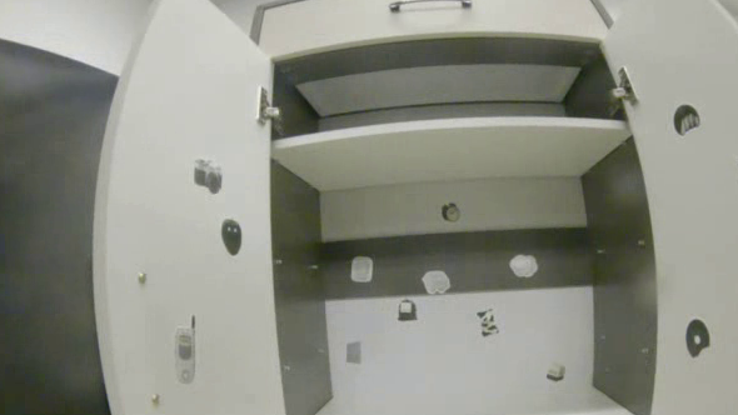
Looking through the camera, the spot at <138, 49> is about 25.5 centimeters away.
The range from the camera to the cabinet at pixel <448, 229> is 68.9 centimeters.
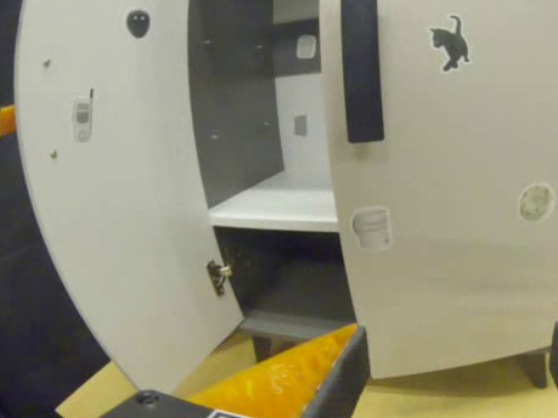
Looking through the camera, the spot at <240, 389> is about 11.1 centimeters away.
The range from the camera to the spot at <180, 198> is 51.4 centimeters.
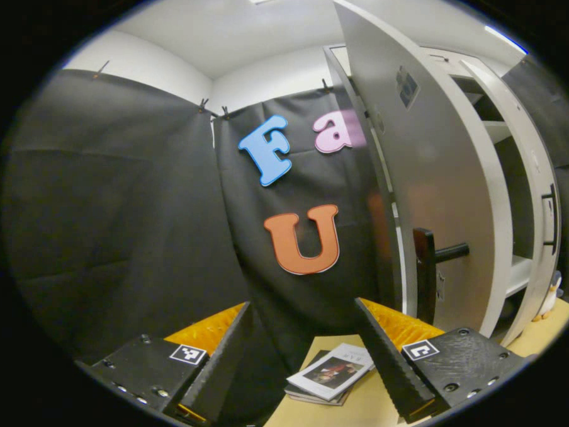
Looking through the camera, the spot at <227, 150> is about 88.0 centimeters away.
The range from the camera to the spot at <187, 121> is 69.1 centimeters.
